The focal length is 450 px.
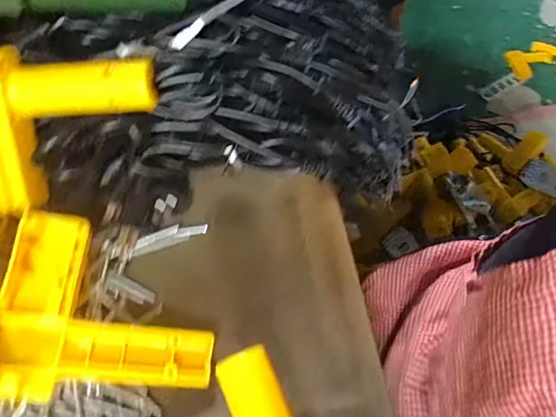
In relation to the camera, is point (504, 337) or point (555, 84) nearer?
point (504, 337)

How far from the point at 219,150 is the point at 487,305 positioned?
0.235 metres

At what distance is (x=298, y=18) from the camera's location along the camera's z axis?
44.0 cm

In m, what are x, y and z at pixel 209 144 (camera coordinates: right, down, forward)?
(-0.057, -0.053, 0.375)

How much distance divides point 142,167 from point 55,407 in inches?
7.01

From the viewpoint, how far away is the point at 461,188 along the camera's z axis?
1.016 metres

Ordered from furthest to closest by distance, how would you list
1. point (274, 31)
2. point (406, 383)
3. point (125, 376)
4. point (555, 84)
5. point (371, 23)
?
point (555, 84), point (371, 23), point (274, 31), point (406, 383), point (125, 376)

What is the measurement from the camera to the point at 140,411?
0.313 meters

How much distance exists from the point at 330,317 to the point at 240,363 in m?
0.086

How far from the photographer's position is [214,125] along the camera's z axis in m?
0.360

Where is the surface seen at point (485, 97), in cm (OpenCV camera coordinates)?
(67.9, -36.2, 142.1)

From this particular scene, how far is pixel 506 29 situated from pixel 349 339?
5.242 ft

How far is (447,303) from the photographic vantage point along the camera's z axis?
421 mm

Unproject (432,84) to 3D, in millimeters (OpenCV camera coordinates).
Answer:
(499, -398, 1409)

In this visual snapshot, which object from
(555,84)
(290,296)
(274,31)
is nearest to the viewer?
(290,296)

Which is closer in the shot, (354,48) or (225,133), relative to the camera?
(225,133)

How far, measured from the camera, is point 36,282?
0.320 m

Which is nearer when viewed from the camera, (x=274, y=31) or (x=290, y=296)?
(x=290, y=296)

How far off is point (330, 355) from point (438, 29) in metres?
1.560

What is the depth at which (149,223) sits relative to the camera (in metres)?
0.370

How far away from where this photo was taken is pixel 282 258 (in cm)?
36.0

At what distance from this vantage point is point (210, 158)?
38.0 cm

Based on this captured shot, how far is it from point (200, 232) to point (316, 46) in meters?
0.210
